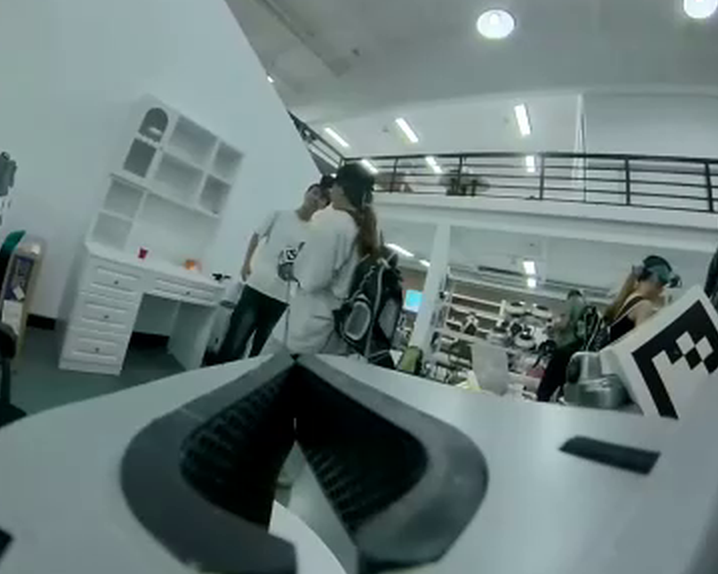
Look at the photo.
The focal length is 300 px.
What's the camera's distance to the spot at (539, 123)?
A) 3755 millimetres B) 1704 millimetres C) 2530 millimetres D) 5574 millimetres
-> D
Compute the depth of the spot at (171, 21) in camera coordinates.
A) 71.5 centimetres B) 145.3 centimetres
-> B
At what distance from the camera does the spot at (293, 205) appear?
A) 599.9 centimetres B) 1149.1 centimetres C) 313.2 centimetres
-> C
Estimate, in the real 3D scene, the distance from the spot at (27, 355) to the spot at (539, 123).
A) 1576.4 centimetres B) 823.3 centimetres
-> B
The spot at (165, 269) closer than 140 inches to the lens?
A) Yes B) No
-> A
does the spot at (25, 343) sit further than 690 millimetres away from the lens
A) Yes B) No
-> A
